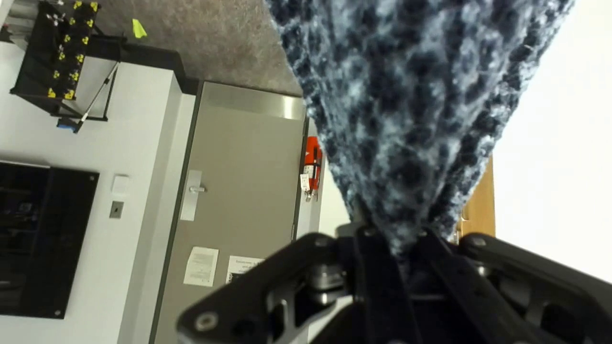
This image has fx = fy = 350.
further back: the fire extinguisher located at (312, 163) or pixel (99, 207):
the fire extinguisher located at (312, 163)
camera range to pixel (311, 149):
2.6 metres
viewer distance to the grey door located at (249, 157):
2.6 metres
depth offset pixel (182, 99) relative to pixel (49, 228):
0.6 metres
distance camera to pixel (45, 66):
2.0 metres
3D dist the fire extinguisher located at (312, 163) to pixel (182, 99):
1.1 metres
